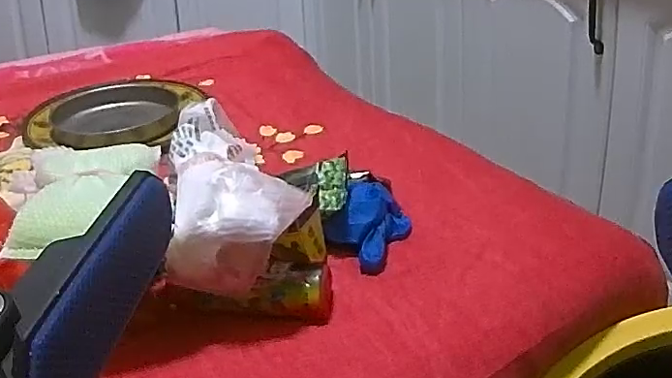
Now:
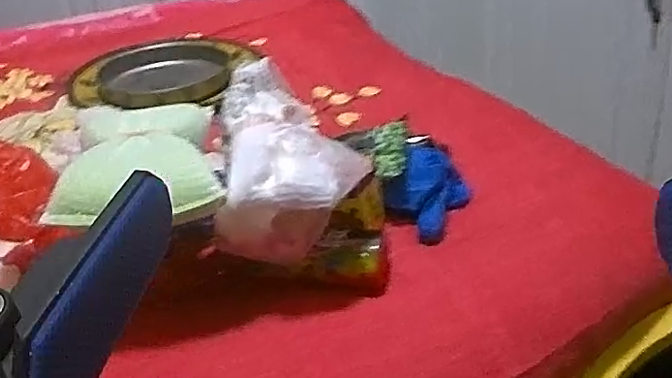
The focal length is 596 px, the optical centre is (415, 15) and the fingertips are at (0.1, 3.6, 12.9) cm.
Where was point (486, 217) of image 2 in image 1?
[426, 249]
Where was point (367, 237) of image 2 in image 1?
[310, 269]
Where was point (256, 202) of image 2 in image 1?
[201, 236]
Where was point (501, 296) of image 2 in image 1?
[442, 323]
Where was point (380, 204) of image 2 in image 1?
[321, 238]
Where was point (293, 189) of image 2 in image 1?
[236, 223]
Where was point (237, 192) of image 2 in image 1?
[183, 227]
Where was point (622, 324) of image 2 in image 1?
[562, 347]
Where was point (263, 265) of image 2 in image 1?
[211, 297]
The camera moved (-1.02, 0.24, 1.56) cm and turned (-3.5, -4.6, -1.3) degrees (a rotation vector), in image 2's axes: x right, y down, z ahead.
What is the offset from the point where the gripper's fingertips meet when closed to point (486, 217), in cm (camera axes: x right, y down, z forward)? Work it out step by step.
Match in image 1: (426, 249)
Lens distortion: too large to triangulate
Depth ≈ 34.8 cm
Right of the camera ≈ 4.4 cm
Down from the camera ≈ 12.4 cm
From the fingertips = (right, down, depth) - fingertips = (4.4, 12.4, 34.8) - (0.1, 3.6, 12.9) = (4.3, 8.8, 21.9) cm
Would closing now pinch that exact spot? no
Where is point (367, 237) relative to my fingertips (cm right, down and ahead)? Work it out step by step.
Match in image 1: (310, 269)
Lens distortion: too large to triangulate
Depth ≈ 29.6 cm
Right of the camera ≈ -2.5 cm
Down from the camera ≈ 11.7 cm
From the fingertips = (right, down, depth) - fingertips = (-2.5, 11.7, 29.6) - (0.1, 3.6, 12.9) = (-2.6, 8.1, 16.7) cm
Would closing now pinch that exact spot? no
